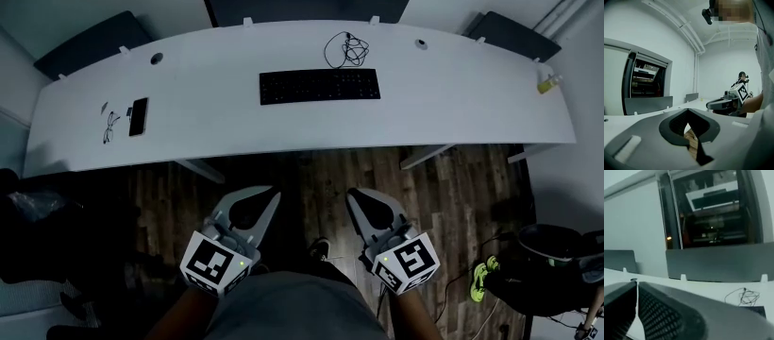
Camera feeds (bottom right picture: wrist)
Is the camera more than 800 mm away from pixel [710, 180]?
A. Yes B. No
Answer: A
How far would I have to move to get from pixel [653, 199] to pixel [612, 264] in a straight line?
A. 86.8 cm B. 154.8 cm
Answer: A
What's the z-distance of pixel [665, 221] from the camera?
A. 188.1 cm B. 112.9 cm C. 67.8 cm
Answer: B
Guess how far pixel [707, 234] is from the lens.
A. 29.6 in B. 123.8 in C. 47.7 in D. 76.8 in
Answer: C
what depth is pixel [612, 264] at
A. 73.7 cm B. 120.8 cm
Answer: B
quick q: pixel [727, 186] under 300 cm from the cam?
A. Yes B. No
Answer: A
